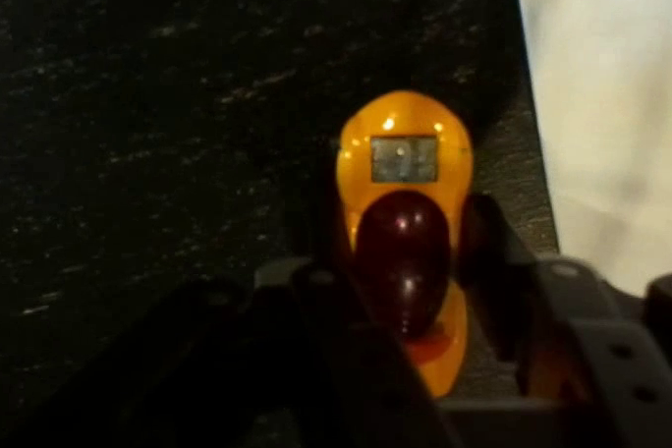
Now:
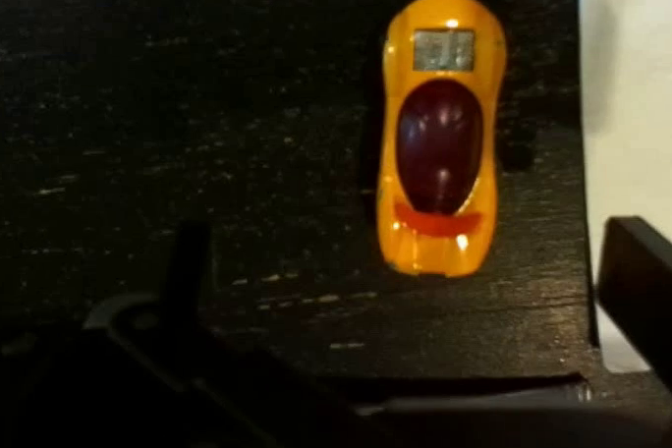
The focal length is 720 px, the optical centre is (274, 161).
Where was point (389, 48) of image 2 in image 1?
[345, 154]
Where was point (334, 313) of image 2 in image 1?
hidden
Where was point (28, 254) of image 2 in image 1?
[20, 372]
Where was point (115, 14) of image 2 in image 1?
[76, 135]
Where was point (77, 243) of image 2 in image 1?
[67, 356]
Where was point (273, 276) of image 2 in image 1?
hidden
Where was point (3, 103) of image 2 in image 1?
out of view
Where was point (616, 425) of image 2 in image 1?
on the gripper
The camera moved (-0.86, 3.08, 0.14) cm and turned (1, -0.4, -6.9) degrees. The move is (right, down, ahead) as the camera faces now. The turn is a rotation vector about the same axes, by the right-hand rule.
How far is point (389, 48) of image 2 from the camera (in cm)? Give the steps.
Same point in image 1: (345, 154)
Lens distortion: small
With the camera's turn undone = (345, 154) rotated by (-1, 0.4, 6.9) degrees = (350, 175)
Disparity in y = 175 − 48 = 127 px
Pixels from centre = 175 − 161 = 14 px
Depth = (focal length × move down − pixels from centre × move ahead) / disparity = (720 × 3.08 − 14 × 0.14) / 127 = (2217.6 − 1.96) / 127 = 2215.64 / 127 = 17.4 cm
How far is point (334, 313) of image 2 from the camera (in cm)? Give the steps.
Same point in image 1: hidden, so can't triangulate
Estimated depth ≈ 21.3 cm
